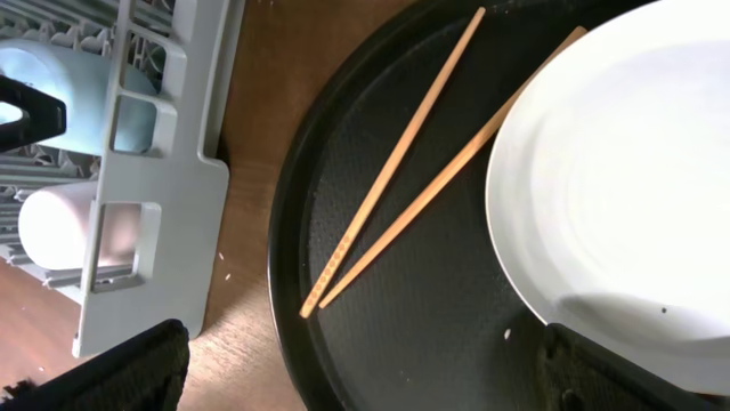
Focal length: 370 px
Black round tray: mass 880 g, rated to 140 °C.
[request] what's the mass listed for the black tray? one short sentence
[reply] The black tray's listed mass is 880 g.
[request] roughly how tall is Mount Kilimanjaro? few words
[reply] About 5,895 m
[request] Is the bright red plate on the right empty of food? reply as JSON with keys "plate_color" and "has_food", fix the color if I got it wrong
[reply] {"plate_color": "white", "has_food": false}
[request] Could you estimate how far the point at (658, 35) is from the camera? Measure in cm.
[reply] Close to 18.2 centimetres.
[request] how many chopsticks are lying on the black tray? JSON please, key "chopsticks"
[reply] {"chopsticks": 2}
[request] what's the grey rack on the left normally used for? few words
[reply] Holding and drying washed dishes
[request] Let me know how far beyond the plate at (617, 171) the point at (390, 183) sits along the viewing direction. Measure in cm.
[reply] Depth difference is 5.6 centimetres.
